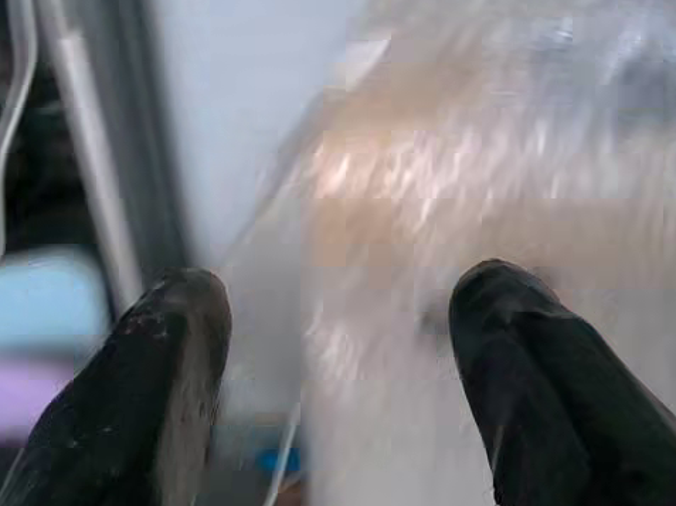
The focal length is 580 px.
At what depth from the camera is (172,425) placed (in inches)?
2.54

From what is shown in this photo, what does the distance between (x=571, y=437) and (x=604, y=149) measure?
0.147m

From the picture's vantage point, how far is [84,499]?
53mm

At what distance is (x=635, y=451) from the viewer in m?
0.060

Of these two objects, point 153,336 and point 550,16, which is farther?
point 550,16

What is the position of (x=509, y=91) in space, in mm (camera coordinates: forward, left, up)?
(197, -57, 54)

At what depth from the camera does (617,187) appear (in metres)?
0.186

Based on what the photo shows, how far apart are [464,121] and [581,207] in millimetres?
47

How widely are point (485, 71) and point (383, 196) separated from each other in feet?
0.179

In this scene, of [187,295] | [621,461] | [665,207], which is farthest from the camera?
[665,207]

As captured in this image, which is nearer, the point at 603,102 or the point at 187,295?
the point at 187,295

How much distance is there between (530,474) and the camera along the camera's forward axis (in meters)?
0.072

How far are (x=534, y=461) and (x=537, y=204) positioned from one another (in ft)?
0.441

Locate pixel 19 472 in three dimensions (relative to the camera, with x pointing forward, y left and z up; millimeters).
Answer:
(59, 34, -23)

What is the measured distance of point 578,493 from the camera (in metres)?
0.062

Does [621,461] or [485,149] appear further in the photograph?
[485,149]

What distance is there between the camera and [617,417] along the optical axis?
63 mm

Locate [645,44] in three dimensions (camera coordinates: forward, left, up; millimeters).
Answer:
(192, -99, 67)

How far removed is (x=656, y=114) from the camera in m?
0.186

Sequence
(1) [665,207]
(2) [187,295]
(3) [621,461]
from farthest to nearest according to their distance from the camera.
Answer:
(1) [665,207] → (2) [187,295] → (3) [621,461]

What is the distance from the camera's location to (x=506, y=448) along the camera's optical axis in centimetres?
7.8

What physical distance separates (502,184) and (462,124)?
0.96 inches
